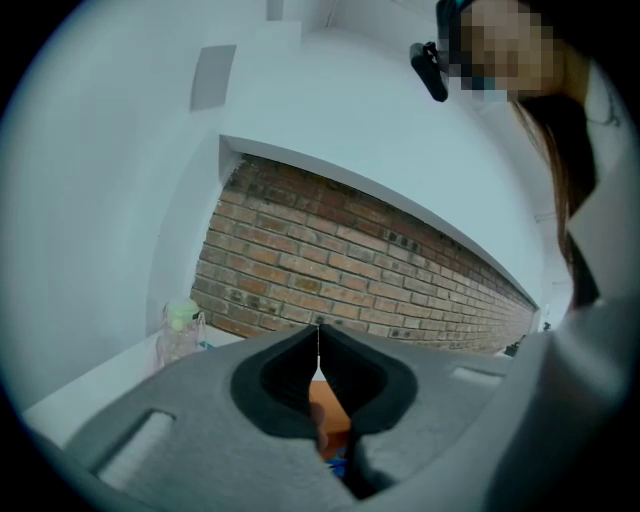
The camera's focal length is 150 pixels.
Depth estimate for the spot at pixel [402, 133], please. The camera is 50.3 cm from the spot at pixel [402, 133].
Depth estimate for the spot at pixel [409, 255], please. The camera is 64.1 cm from the spot at pixel [409, 255].
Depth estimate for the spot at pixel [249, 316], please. The camera is 50.6 cm from the spot at pixel [249, 316].
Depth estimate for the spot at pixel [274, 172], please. The camera is 54.5 cm from the spot at pixel [274, 172].
